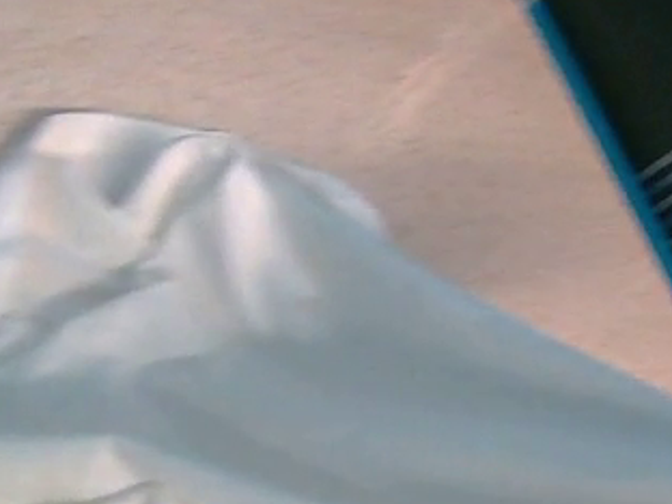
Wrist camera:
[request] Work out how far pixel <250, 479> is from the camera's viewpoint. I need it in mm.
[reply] roughly 343 mm
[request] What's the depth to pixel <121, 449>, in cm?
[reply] roughly 33.1 cm
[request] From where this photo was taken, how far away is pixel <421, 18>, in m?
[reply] roughly 0.724 m
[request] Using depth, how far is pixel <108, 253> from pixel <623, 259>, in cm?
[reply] roughly 46.9 cm
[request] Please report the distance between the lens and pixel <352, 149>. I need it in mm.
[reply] roughly 581 mm
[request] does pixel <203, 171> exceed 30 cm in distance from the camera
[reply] yes
